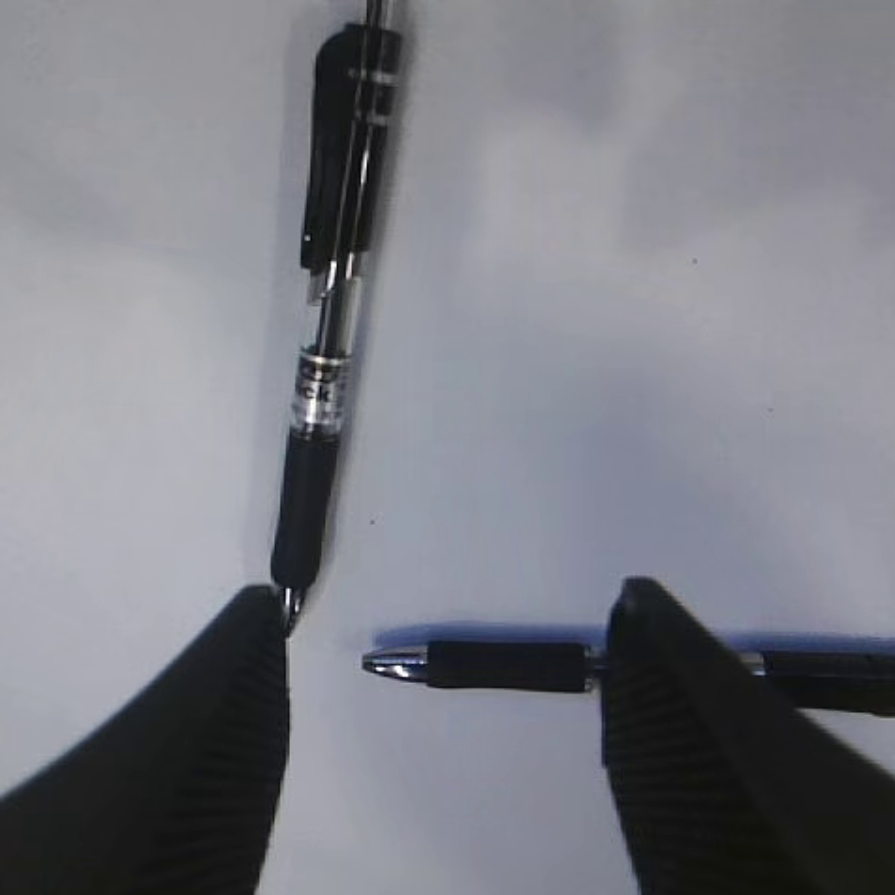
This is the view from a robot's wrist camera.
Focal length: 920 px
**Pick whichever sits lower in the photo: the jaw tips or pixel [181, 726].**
pixel [181, 726]

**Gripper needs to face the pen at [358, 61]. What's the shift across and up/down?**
left by 1.3 cm, up by 6.2 cm

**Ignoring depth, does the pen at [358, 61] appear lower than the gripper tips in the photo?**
no

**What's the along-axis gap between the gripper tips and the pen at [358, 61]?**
8.9 cm

